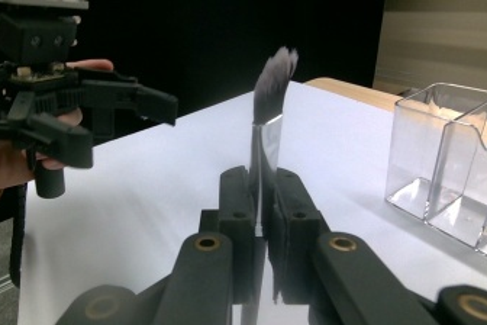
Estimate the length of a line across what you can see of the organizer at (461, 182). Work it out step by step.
Physical span ≈ 12.5 cm
Edges: (461, 86), (461, 241)
Apparent span = 241 − 86 = 155 px
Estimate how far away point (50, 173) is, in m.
0.269
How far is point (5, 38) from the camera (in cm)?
21.4
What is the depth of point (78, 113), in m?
0.262
